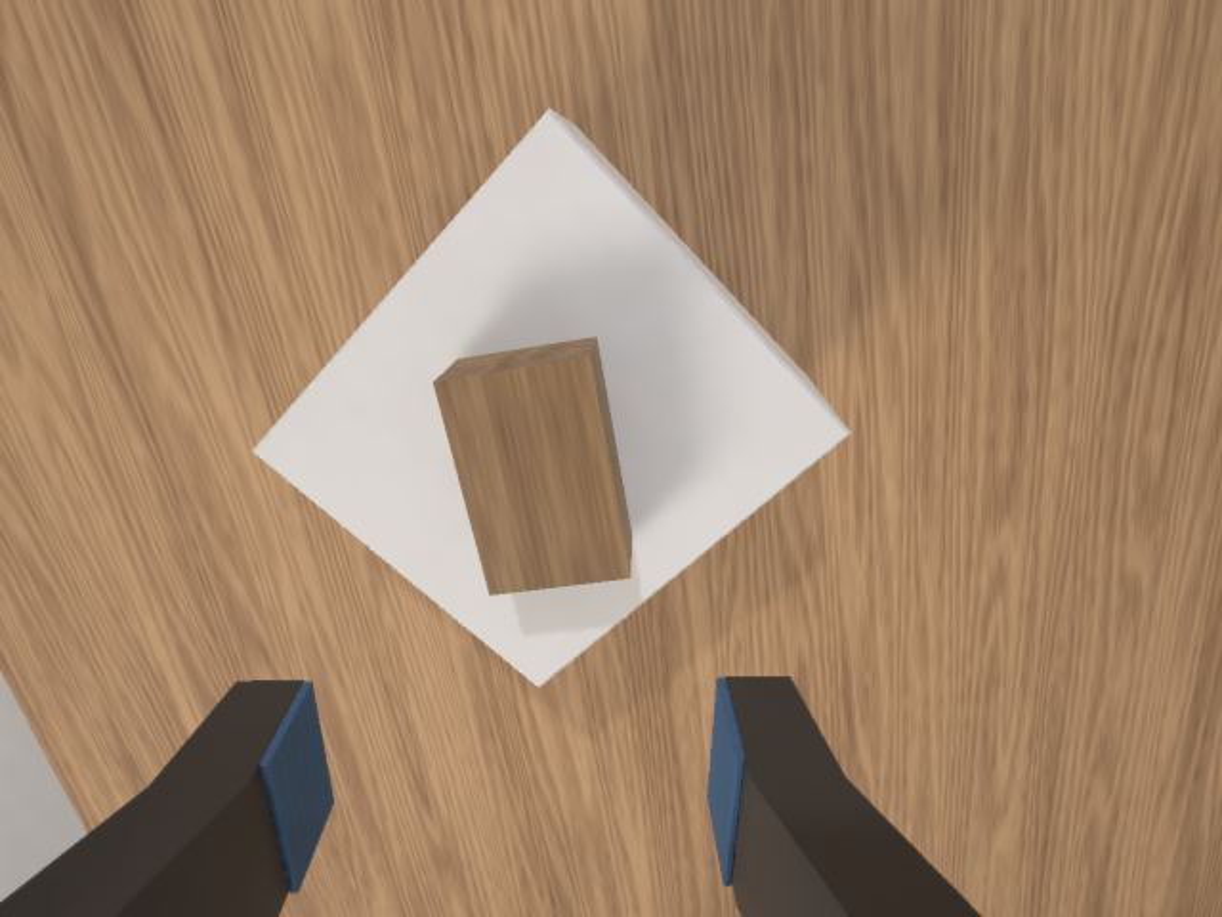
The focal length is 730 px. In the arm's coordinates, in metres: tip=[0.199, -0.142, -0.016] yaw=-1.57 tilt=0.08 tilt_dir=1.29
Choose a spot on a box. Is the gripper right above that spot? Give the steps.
Box: pixel (543, 287)
Spot straight below the gripper: (565, 541)
Offset right in the image ≈ -0.006 m
Offset up in the image ≈ 0.051 m
Image right, in the arm's axes = (cos(yaw), sin(yaw)) = (cos(-1.57), sin(-1.57)) = (0.001, -1.000)
Image up, in the arm's axes = (-sin(yaw), cos(yaw)) = (1.000, 0.001)
Move = offset right × image right + offset up × image up = -0.006 × (0.001, -1.000) + 0.051 × (1.000, 0.001) = (0.051, 0.006) m
New position = tip + move = (0.199, -0.142) + (0.051, 0.006) = (0.250, -0.136) m
Length of the move = √(0.051² + 0.006²) = 0.051 m
Lined up (within 0.02 m)? 0.051 ≥ 0.02, so no
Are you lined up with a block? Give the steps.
Block: pixel (539, 465)
Spot straight below the gripper: (565, 541)
Offset right in the image ≈ -0.005 m
Offset up in the image ≈ 0.017 m
Image right, in the arm's axes = (cos(yaw), sin(yaw)) = (cos(-1.57), sin(-1.57)) = (0.001, -1.000)
Image up, in the arm's axes = (-sin(yaw), cos(yaw)) = (1.000, 0.001)
Move = offset right × image right + offset up × image up = -0.005 × (0.001, -1.000) + 0.017 × (1.000, 0.001) = (0.017, 0.005) m
New position = tip + move = (0.199, -0.142) + (0.017, 0.005) = (0.216, -0.137) m
Length of the move = √(0.017² + 0.005²) = 0.018 m
Lined up (within 0.02 m)? 0.018 < 0.02, so yes
